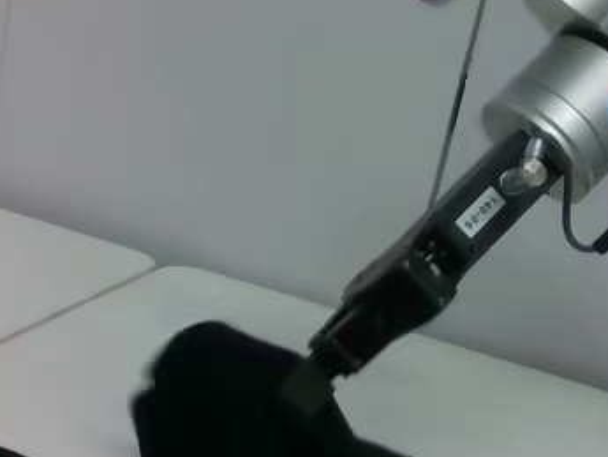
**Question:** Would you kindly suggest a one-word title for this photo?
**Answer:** Robotics

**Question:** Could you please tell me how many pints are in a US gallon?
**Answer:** Eight pints

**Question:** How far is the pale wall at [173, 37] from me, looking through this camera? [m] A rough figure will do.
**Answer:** 0.84m.

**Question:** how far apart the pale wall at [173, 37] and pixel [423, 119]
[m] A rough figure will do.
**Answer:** 0.21m.

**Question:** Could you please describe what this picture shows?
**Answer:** A black and silver robotic arm with a gripper reaches down to a dark, blurry object in front of white tabletops and a pale wall.

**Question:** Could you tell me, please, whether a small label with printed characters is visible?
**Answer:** Yes, there is one.

